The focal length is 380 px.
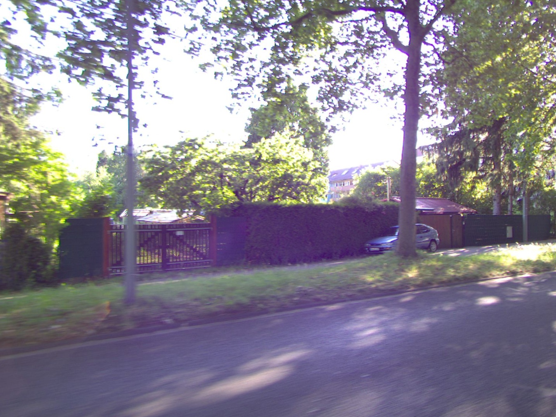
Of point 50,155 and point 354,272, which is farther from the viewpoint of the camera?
point 50,155

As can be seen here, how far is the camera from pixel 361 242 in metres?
17.8

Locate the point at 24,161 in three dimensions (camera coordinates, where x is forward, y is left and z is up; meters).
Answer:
(12.64, 8.53, 1.53)

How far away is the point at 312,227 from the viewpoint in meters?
16.8

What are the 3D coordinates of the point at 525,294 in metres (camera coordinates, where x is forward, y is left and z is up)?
(6.57, -4.20, -1.41)

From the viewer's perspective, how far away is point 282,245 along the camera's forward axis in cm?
1599

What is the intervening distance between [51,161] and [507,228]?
25.8 metres

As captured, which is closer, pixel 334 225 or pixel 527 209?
pixel 334 225

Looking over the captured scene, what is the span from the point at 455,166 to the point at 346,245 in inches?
589

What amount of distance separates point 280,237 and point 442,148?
17.1 m

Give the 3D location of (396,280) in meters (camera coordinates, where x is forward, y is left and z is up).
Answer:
(7.27, -2.24, -1.31)

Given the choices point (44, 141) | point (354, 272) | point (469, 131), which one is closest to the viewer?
point (354, 272)

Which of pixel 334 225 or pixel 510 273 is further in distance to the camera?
pixel 334 225

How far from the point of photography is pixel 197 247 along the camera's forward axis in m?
14.4

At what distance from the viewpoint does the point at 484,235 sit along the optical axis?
937 inches

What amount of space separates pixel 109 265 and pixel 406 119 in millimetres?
10263

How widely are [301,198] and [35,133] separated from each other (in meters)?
11.6

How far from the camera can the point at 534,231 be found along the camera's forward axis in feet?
87.1

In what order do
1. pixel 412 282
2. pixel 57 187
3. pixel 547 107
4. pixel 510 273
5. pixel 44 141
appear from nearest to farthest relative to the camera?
pixel 412 282
pixel 510 273
pixel 57 187
pixel 44 141
pixel 547 107

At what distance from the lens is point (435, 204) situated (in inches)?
1025

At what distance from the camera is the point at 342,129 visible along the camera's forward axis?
13.7m

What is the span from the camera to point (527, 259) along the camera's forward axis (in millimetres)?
10154

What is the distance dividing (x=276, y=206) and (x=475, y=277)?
8904 millimetres
